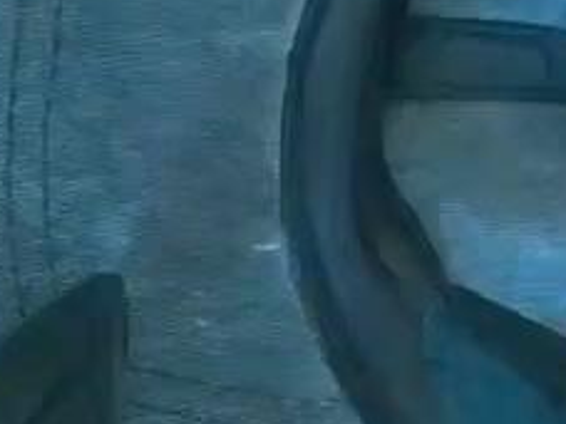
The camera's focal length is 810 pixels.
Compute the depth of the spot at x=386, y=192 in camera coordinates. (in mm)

135

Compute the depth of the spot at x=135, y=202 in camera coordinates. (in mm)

118

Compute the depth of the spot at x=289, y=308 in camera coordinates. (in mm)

128

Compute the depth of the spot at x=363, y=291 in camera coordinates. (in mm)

132

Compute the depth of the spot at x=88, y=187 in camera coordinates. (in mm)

116

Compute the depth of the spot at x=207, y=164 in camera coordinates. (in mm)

122

